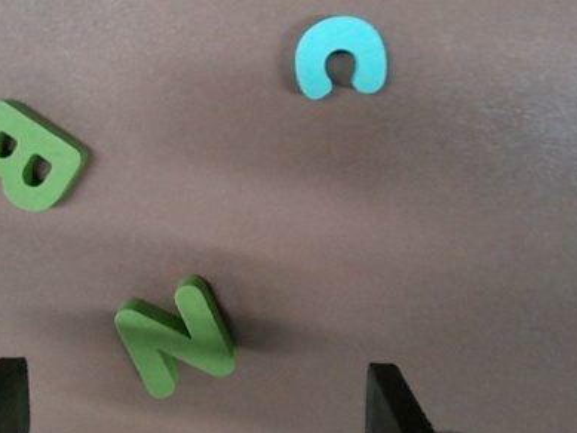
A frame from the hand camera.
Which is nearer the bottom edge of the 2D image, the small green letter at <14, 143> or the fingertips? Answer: the fingertips
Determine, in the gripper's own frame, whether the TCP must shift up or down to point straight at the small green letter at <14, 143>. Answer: up
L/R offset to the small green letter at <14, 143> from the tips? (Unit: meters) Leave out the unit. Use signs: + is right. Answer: -0.06
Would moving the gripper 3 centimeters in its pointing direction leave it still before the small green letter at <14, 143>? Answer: no
